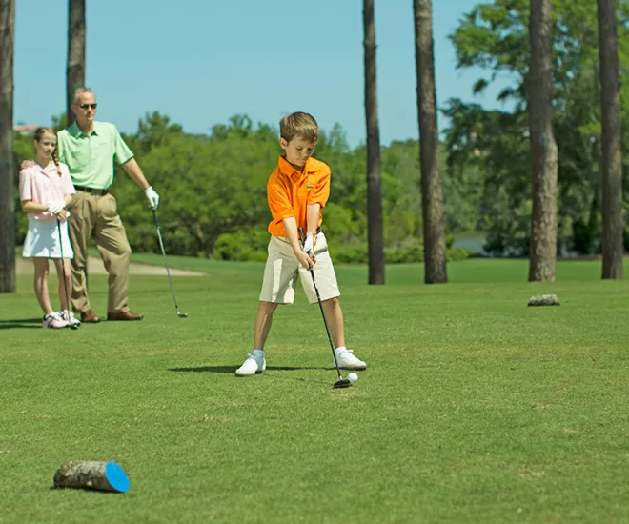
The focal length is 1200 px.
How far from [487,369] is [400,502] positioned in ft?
11.8

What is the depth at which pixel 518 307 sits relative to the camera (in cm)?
1309

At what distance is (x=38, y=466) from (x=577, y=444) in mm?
2469

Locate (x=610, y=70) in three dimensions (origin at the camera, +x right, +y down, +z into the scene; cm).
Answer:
(635, -410, 2566)

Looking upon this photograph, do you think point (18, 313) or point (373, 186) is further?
point (373, 186)

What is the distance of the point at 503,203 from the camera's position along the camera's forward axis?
76.6 metres

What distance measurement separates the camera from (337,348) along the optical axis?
8242 mm

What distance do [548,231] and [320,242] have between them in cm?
1525

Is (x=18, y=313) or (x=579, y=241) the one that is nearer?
(x=18, y=313)

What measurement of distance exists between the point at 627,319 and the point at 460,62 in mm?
45609

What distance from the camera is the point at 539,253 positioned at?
2277 cm

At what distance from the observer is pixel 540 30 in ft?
73.4

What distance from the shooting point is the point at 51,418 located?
673 centimetres

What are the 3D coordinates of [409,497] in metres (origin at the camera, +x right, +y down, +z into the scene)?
(0.36, 0.91, 4.59)

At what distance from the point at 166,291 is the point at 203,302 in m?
6.05

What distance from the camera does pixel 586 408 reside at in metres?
6.38

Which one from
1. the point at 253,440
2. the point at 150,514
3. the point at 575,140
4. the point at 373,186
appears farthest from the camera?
the point at 575,140

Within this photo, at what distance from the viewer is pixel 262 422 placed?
6.29 meters

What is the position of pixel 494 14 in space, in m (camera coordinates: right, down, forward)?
(8.27, -11.38, 55.03)

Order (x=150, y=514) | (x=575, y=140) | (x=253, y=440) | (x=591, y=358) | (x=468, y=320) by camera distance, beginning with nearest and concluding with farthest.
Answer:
(x=150, y=514), (x=253, y=440), (x=591, y=358), (x=468, y=320), (x=575, y=140)

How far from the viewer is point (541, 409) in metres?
6.39

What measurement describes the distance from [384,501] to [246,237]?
72895 millimetres
